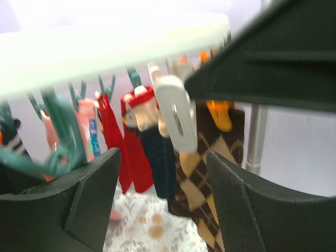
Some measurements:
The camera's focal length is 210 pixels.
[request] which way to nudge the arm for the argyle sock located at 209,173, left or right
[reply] The answer is right.
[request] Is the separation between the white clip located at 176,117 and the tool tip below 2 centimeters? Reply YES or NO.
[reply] NO
